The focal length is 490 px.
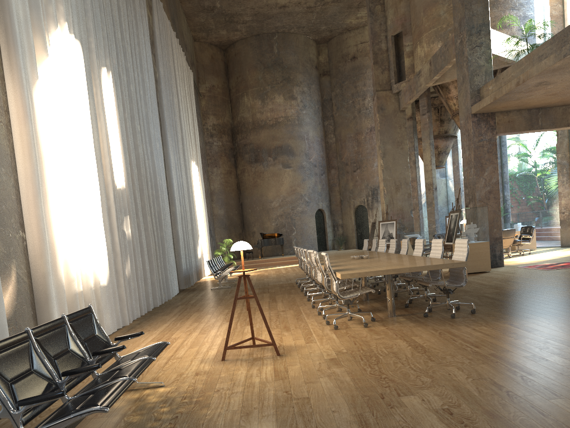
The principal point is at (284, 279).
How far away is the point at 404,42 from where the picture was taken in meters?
18.0

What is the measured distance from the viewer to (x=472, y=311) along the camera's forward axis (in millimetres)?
6653

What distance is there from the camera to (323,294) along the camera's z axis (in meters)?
9.36

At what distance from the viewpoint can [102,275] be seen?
284 inches

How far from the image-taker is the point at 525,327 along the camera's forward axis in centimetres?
557

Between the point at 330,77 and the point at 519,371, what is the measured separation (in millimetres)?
25718

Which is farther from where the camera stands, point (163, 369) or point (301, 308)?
point (301, 308)

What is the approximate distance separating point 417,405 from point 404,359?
4.14 ft

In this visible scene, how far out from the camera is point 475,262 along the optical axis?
37.6 ft

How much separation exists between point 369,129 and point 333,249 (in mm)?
6618

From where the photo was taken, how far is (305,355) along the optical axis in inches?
207

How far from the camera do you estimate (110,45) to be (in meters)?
8.76

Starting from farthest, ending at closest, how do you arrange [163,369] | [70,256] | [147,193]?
[147,193]
[70,256]
[163,369]

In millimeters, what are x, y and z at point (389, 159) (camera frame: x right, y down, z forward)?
(4054, -4678, 19001)

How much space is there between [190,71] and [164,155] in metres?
8.58

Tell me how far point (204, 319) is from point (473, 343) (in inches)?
189

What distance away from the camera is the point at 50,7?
6.25 metres

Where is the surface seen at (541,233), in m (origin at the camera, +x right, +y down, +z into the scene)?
(17.40, -3.15, 33.21)

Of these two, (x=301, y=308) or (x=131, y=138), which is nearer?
(x=301, y=308)

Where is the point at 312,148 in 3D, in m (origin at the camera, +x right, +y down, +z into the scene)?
(1.45, -6.93, 25.76)

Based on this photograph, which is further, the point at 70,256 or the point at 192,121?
the point at 192,121

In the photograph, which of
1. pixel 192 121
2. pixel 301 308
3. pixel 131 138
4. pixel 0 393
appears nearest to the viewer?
pixel 0 393

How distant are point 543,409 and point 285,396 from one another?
185 cm
